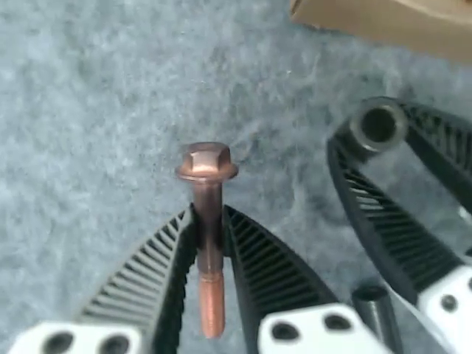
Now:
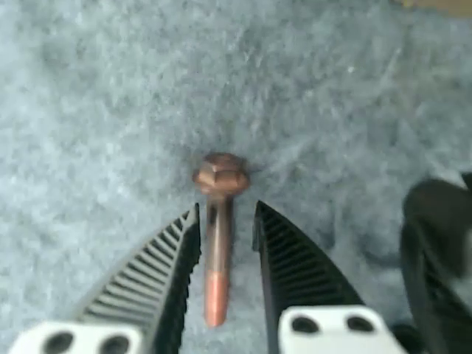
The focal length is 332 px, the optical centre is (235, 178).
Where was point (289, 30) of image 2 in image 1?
[243, 48]
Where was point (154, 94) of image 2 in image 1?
[153, 91]
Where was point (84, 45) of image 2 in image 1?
[106, 60]
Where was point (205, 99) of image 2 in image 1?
[188, 93]
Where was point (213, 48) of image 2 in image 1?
[194, 59]
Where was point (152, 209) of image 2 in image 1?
[148, 177]
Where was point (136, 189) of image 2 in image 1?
[137, 161]
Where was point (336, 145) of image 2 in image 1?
[285, 123]
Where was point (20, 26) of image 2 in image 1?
[63, 49]
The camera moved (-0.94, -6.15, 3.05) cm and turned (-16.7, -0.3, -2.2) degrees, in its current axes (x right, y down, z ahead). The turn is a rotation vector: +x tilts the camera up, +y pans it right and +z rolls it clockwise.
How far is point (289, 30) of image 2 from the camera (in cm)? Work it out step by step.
Match in image 1: (243, 48)
Lens distortion: small
Corrected for the turn = (243, 48) rotated by (16.7, 0.3, 2.2) degrees = (254, -82)
Disparity in y = -82 - 30 = -112 px
Pixels from centre = -82 - 178 = -260 px
Depth = (focal length * move down - pixels from centre * move ahead) / disparity = (332 * (-6.15) - (-260) * 3.05) / (-112) = (-2041.8 - (-793)) / (-112) = -1248.8 / (-112) = 11.2 cm
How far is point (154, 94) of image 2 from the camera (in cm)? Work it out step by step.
Match in image 1: (153, 91)
Lens distortion: small
Corrected for the turn = (153, 91) rotated by (16.7, 0.3, 2.2) degrees = (150, -28)
Disparity in y = -28 - 94 = -122 px
Pixels from centre = -28 - 178 = -206 px
Depth = (focal length * move down - pixels from centre * move ahead) / disparity = (332 * (-6.15) - (-206) * 3.05) / (-122) = (-2041.8 - (-628.3)) / (-122) = -1413.5 / (-122) = 11.6 cm
